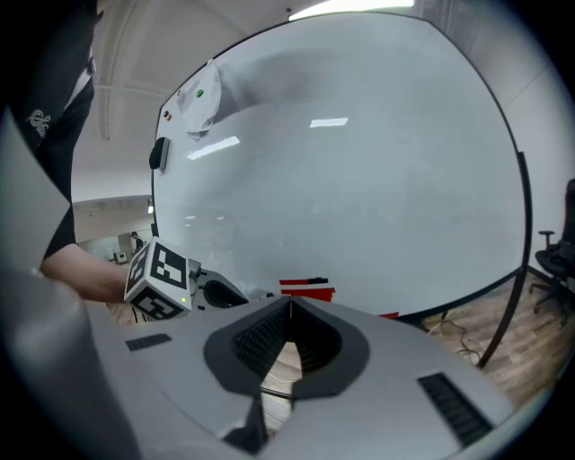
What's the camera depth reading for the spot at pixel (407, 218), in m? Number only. 0.181
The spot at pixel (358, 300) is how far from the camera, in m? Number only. 0.218
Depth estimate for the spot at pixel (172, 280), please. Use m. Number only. 0.129
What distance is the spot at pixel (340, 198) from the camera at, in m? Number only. 0.210
